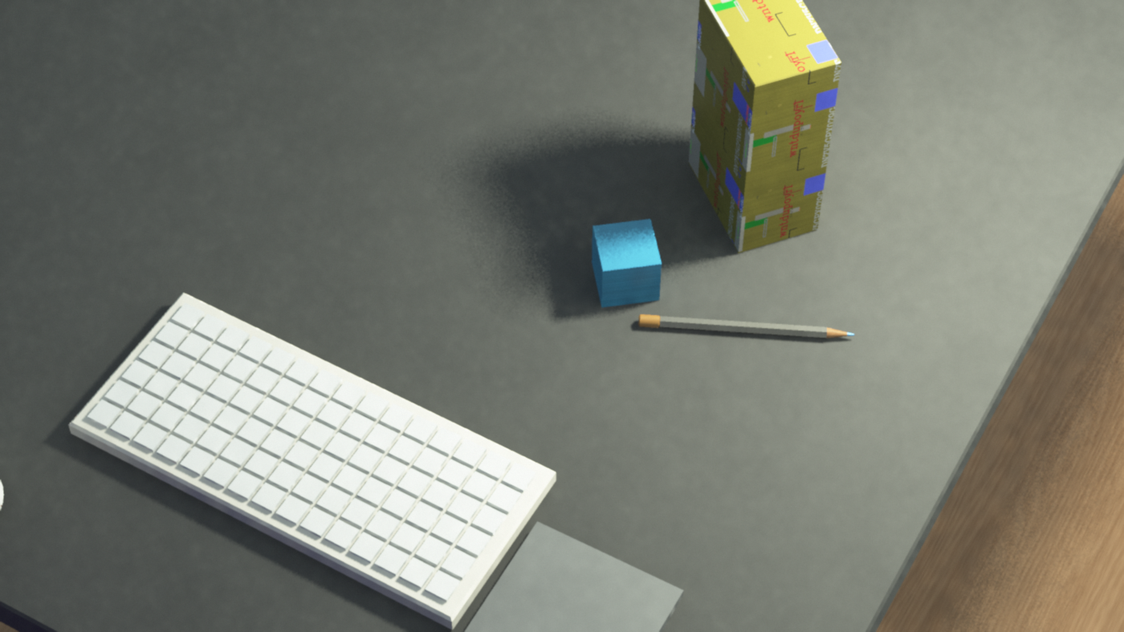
sensor-to-pencil seen at (739, 326) distance (m): 1.5
deeper of the box seen at (762, 117) and pixel (975, 520): pixel (975, 520)
straight-line distance the keyboard seen at (316, 458) to the pencil seen at (739, 326) (m): 0.3
camera-to-keyboard seen at (316, 458) distance (m): 1.5
viewer distance to pixel (747, 134) (m): 1.5
camera-to-cube seen at (626, 263) distance (m): 1.5
measured depth of pixel (503, 534) (m): 1.4
pixel (255, 359) camera depth (m): 1.5
